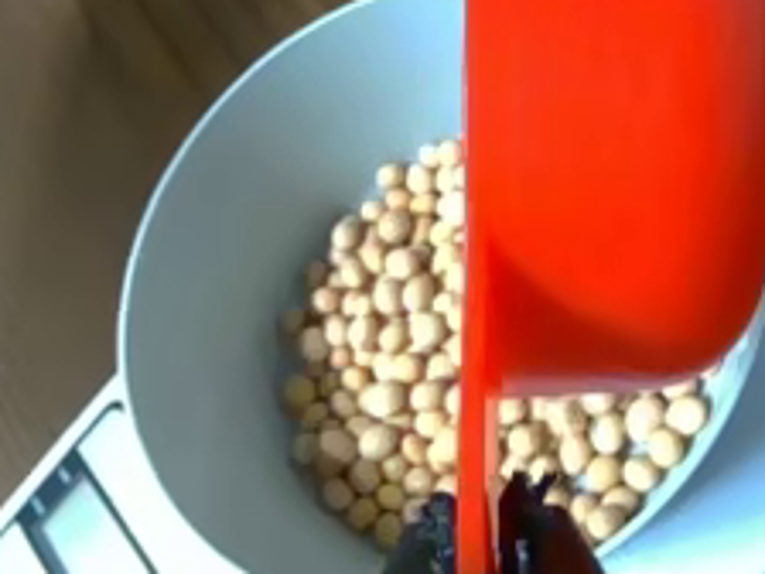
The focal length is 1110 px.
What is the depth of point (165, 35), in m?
0.36
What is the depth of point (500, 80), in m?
0.10
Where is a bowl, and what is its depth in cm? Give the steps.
Position in the image: (343, 100)
Edge pixels: (228, 557), (325, 16)
Span in the image = √((325 - 228)² + (557 - 16)²) = 550 px
Physical span ≈ 10.5 cm
Distance from the camera = focal length × physical span / span in the image = 1110 × 10.5 / 550 = 21.2 cm
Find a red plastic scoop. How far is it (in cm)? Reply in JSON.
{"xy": [623, 100], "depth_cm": 9.6}
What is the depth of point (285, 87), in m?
0.23
